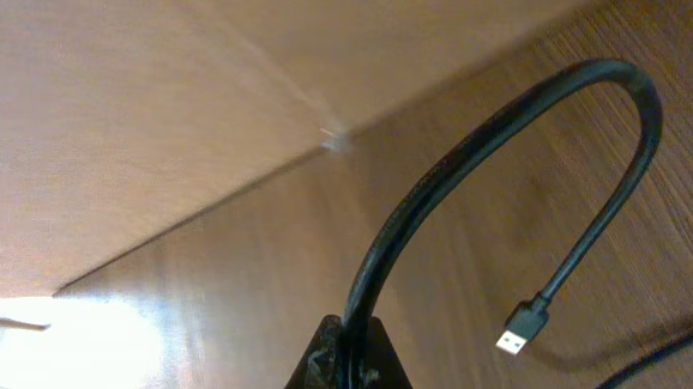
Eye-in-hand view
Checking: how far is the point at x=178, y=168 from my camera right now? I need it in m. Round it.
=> 0.31 meters.
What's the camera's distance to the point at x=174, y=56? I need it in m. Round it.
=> 0.22 meters.
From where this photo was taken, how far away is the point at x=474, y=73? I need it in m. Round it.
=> 0.30 meters.
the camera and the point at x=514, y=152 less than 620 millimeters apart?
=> Yes.
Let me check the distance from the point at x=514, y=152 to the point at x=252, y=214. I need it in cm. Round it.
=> 23 centimeters.
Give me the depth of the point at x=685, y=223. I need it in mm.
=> 224 millimeters.
